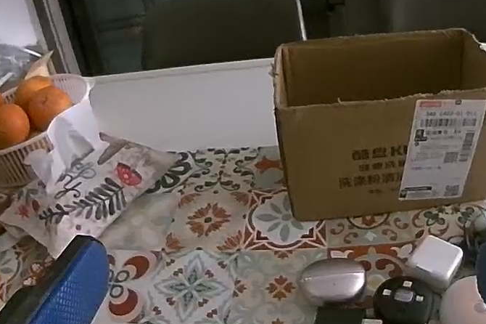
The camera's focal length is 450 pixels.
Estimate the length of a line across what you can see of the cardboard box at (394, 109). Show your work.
True size: about 20.9 cm
Opposite edges: (388, 34), (404, 209)
Size in the image = sqrt((404 - 388)^2 + (209 - 34)^2) = 176 px
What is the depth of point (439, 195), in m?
0.474
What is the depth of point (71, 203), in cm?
47.3
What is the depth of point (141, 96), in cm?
82.3
